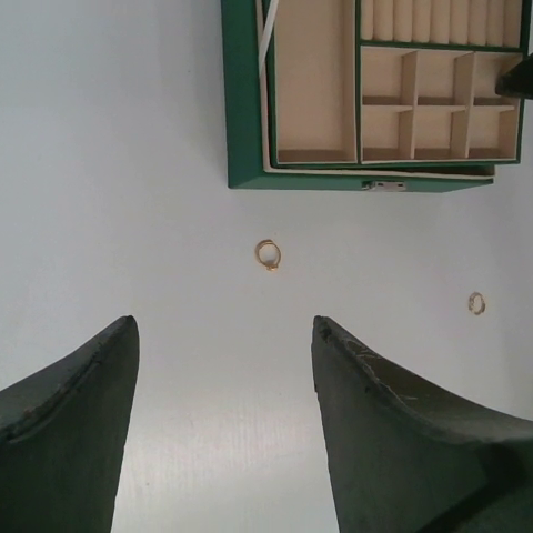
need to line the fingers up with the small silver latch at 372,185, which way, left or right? right
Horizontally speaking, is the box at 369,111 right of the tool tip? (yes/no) yes
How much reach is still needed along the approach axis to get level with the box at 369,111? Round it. about 9 inches
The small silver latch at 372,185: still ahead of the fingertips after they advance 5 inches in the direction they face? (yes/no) yes
